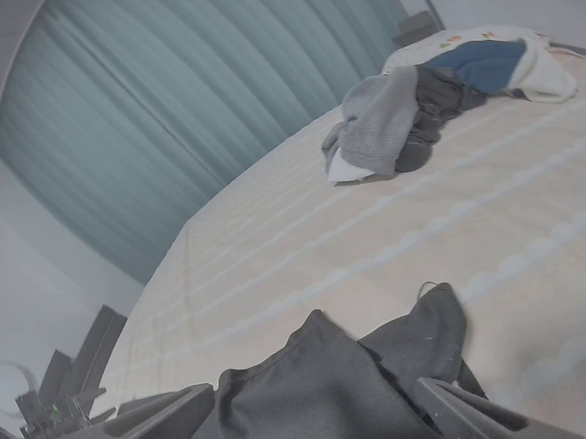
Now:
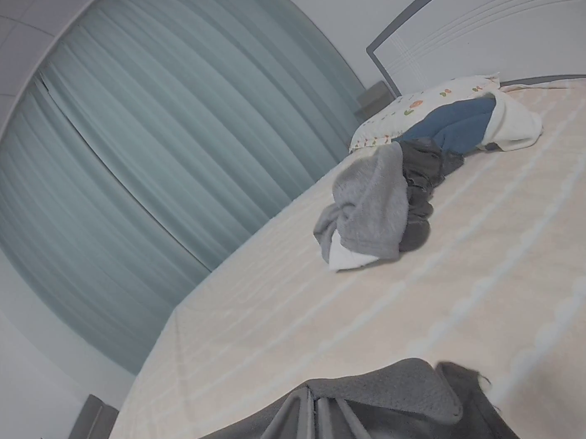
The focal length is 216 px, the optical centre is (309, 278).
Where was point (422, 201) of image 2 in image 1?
[431, 128]
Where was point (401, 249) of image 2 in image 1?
[398, 168]
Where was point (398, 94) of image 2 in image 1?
[442, 28]
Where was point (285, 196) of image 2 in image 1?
[307, 116]
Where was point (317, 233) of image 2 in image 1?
[325, 148]
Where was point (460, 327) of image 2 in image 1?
[430, 240]
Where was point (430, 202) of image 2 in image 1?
[440, 131]
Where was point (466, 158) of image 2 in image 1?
[490, 99]
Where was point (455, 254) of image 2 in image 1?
[446, 178]
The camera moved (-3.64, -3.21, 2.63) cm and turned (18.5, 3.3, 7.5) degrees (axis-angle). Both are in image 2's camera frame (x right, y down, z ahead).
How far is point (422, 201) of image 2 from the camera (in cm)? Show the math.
Match in image 1: (431, 128)
Lens distortion: too large to triangulate
Depth by eye ≈ 31.5 cm
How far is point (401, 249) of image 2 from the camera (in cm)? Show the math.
Match in image 1: (398, 168)
Lens distortion: too large to triangulate
Depth by eye ≈ 28.1 cm
